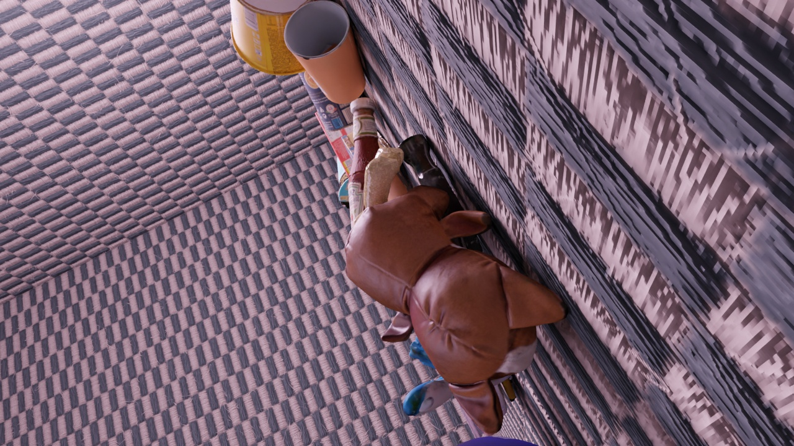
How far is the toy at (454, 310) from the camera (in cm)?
46.3
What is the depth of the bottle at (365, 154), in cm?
77.5
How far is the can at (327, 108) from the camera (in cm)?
86.2
